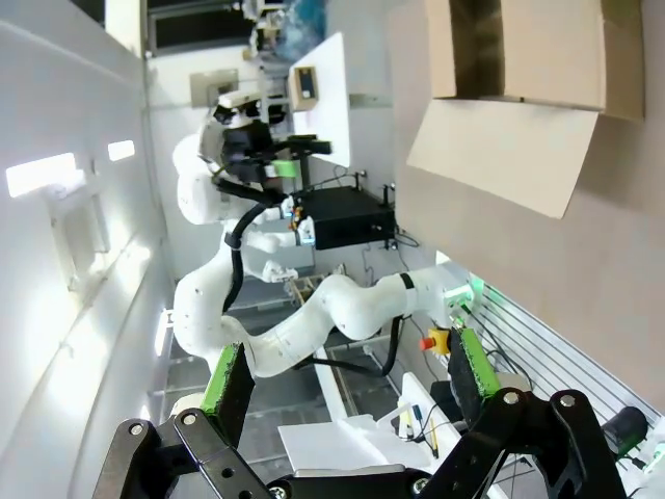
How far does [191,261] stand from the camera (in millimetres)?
6287

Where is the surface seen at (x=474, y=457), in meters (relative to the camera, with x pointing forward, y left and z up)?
(0.077, -0.034, -0.048)

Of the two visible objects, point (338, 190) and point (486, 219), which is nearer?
point (486, 219)

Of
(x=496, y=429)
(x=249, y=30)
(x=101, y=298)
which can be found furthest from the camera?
(x=249, y=30)

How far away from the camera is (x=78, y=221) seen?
2809 mm

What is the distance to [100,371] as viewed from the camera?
276.2 cm

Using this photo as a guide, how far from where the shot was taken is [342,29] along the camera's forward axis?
11.171 ft

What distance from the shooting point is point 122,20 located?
4296mm

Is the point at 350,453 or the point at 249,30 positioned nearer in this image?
the point at 350,453

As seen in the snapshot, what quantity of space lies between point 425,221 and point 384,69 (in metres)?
2.311

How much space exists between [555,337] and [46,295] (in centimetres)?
284.2

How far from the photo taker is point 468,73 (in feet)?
1.849

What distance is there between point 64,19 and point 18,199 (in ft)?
6.041

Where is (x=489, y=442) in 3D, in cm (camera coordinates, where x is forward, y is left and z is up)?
(8.1, -3.9, -4.6)

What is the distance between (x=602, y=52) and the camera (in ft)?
0.871

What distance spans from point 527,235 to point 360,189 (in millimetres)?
2996

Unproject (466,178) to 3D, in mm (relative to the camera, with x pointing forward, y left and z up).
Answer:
(481, -179, 106)

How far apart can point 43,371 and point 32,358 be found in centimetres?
13.1

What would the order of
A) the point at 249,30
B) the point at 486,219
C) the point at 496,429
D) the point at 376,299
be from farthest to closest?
the point at 249,30, the point at 376,299, the point at 486,219, the point at 496,429

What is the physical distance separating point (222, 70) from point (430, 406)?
6287 millimetres

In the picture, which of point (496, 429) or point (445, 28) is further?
point (445, 28)

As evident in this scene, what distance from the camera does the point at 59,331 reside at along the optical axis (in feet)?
7.261

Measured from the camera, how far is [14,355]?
1.579 metres
